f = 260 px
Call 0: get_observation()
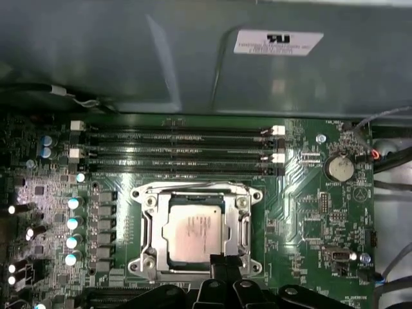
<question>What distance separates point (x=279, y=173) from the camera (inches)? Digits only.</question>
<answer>7.9</answer>
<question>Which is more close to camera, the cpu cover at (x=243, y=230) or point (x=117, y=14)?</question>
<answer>point (x=117, y=14)</answer>
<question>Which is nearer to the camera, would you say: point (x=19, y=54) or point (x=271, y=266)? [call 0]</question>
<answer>point (x=19, y=54)</answer>
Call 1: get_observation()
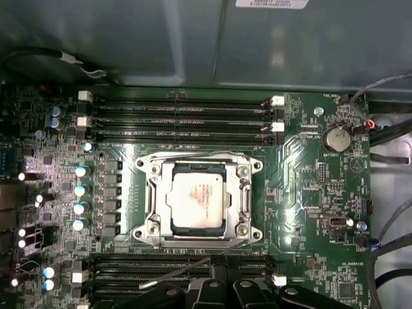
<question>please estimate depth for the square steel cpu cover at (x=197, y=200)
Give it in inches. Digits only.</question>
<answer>7.8</answer>
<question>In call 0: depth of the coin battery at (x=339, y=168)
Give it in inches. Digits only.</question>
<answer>7.8</answer>
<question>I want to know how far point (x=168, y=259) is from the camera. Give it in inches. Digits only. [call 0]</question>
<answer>7.5</answer>
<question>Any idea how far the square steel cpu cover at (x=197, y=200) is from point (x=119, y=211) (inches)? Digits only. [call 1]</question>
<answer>2.5</answer>
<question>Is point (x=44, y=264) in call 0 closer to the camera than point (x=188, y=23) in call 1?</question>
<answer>No</answer>
